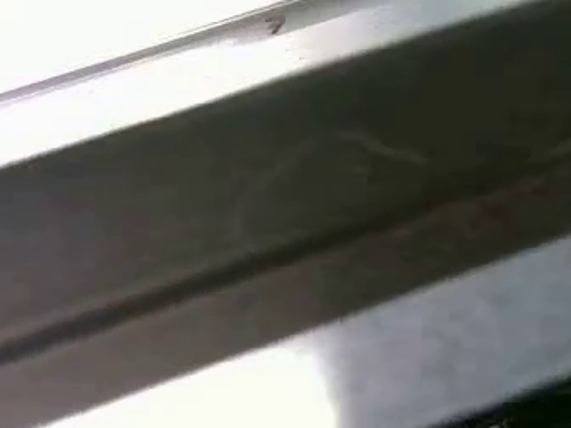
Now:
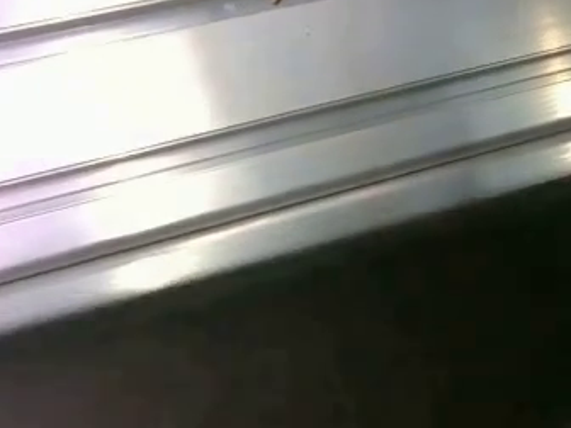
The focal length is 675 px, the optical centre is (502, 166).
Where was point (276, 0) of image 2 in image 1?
[274, 30]
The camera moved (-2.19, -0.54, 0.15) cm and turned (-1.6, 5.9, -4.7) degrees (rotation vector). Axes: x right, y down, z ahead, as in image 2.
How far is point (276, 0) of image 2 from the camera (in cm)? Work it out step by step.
Match in image 1: (274, 30)
Lens distortion: small
Without the rotation = (274, 30) rotated by (1.6, -5.9, 4.7) degrees = (205, -18)
Parallax in x = 205 - 276 = -71 px
Pixels from centre = 205 - 502 = -297 px
Depth = (focal length · move right - pixels from centre · move ahead) / parallax = (675 · (-2.19) - (-297) · 0.15) / (-71) = (-1478.25 - (-44.55)) / (-71) = -1433.7 / (-71) = 20.2 cm
